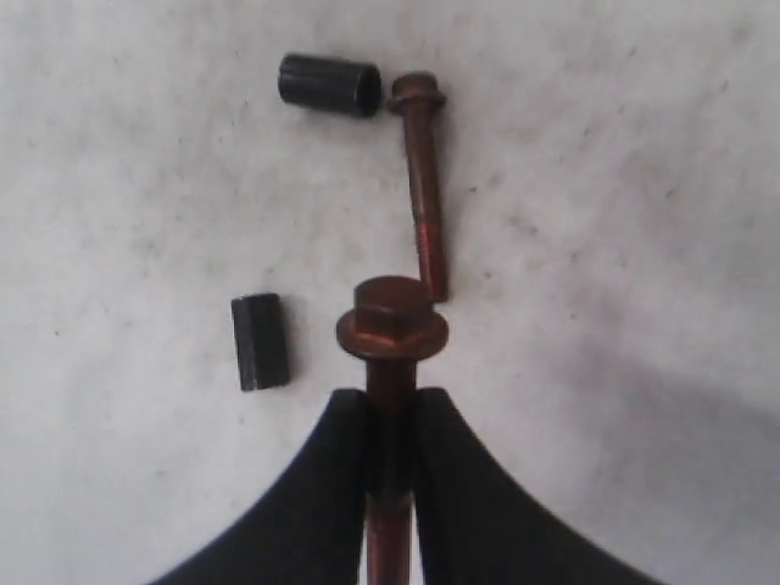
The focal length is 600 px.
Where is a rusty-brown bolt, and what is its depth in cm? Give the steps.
Position in the image: (416, 100)
Endpoints: (416, 72), (418, 260)
Size in pixels = √((418 - 416)² + (260 - 72)²) = 188 px
Real size ≈ 6.2 cm
Distance = focal length × real size / size in pixels = 600 × 6.2 / 188 = 19.8 cm
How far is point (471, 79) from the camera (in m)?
0.205
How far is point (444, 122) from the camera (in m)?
0.208
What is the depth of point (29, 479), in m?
0.278
